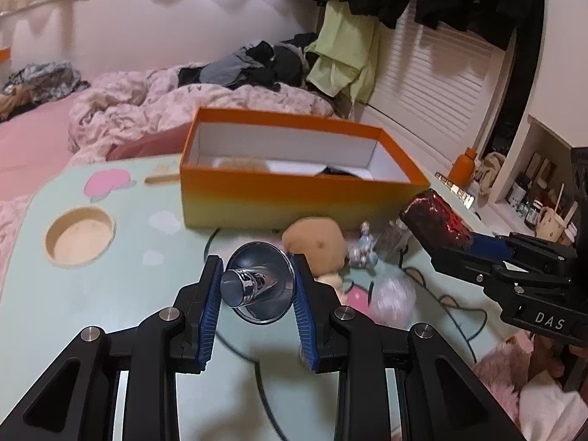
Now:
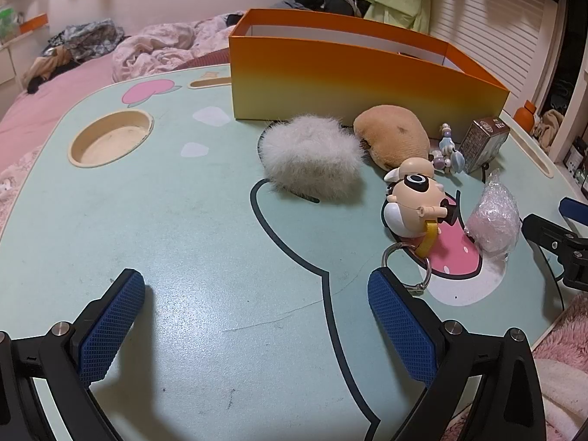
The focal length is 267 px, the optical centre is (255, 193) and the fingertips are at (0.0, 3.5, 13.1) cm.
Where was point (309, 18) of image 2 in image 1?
[253, 116]
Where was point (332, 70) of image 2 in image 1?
[264, 195]
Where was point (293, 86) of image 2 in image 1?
[232, 206]
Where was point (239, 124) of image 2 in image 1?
[188, 232]
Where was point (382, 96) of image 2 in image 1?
[310, 208]
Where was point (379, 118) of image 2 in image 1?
[302, 235]
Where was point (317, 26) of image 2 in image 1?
[260, 124]
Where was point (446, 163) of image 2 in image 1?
[362, 261]
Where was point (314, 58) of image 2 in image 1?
[248, 186]
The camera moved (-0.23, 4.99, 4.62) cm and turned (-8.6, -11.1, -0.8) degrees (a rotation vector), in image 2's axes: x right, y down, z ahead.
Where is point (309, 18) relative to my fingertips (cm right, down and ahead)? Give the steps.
Same point in image 1: (253, 116)
Lens distortion: too large to triangulate
Estimated depth ≈ 22.9 cm
Right of the camera ≈ 5.6 cm
Down from the camera ≈ -18.1 cm
From the fingertips = (right, down, depth) − fingertips = (5.6, -18.1, 22.9) − (0.0, 3.5, 13.1) = (5.6, -21.6, 9.8) cm
Would closing now pinch that exact spot? no
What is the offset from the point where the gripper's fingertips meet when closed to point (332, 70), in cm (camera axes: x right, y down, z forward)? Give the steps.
Same point in image 1: (264, 195)
Lens distortion: too large to triangulate
Estimated depth ≈ 15.7 cm
Right of the camera ≈ 5.0 cm
Down from the camera ≈ -8.0 cm
From the fingertips = (right, down, depth) − fingertips = (5.0, -8.0, 15.7) − (0.0, 3.5, 13.1) = (5.0, -11.5, 2.6) cm
Would closing now pinch that exact spot? no
